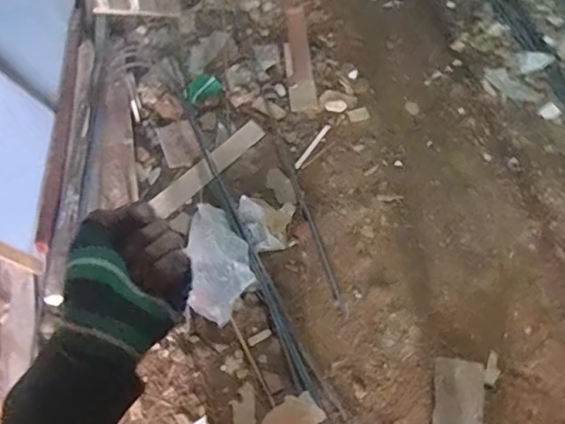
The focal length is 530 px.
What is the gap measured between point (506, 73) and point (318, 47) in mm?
744

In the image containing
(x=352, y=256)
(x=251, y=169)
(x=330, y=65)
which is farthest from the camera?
(x=330, y=65)

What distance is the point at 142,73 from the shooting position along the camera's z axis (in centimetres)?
222.9

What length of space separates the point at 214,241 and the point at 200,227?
8.1 cm

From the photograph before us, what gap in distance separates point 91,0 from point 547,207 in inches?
74.26

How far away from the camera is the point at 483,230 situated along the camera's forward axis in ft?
5.40

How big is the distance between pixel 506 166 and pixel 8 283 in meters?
1.62

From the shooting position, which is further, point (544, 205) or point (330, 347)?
point (544, 205)

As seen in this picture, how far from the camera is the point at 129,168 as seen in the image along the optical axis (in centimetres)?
192.3

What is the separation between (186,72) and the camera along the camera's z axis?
2.17m

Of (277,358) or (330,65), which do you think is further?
(330,65)

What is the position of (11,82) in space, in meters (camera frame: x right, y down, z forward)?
(-0.877, -0.416, 1.864)

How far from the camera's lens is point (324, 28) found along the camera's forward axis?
7.359 feet

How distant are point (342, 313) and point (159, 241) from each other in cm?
113.5

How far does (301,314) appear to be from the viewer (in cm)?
153.4

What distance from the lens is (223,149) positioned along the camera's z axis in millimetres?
1945

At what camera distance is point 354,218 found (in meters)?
1.71

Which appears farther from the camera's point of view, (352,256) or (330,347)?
(352,256)

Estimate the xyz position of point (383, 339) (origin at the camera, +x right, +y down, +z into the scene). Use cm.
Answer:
(28.2, 35.6, 144.8)

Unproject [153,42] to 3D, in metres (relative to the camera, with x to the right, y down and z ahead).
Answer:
(-0.518, -0.687, 2.289)

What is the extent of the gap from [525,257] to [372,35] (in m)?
1.17

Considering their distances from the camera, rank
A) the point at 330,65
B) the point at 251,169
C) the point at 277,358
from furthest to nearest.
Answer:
the point at 330,65 > the point at 251,169 > the point at 277,358

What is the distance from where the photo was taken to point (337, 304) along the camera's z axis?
5.047ft
